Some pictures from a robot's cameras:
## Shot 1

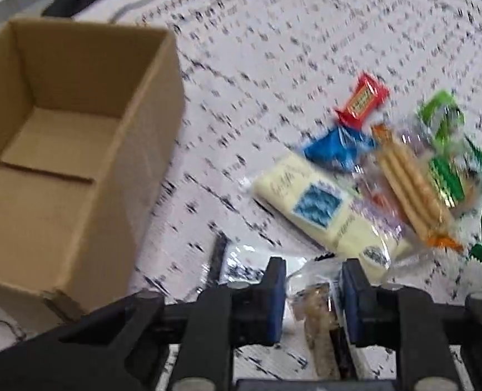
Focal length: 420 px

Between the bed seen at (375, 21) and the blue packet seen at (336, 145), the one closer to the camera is the blue packet.
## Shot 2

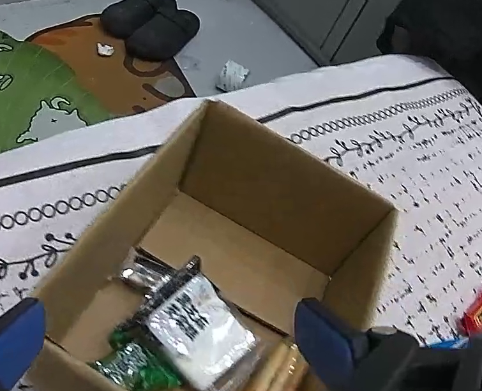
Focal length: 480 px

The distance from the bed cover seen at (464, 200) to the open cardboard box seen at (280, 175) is 28.7 centimeters.
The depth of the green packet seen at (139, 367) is 24.8 centimeters.
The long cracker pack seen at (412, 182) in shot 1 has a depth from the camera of 27.3 centimeters.
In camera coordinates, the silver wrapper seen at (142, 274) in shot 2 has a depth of 30.5 centimeters.
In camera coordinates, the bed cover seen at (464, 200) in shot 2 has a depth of 50.1 centimeters.
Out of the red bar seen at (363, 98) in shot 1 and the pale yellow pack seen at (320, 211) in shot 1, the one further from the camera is the red bar.
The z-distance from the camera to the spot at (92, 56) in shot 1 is 29.3 centimeters.
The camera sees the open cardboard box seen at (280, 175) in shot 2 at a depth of 33.2 centimeters.
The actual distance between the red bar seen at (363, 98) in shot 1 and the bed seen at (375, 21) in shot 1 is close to 15.9 centimeters.
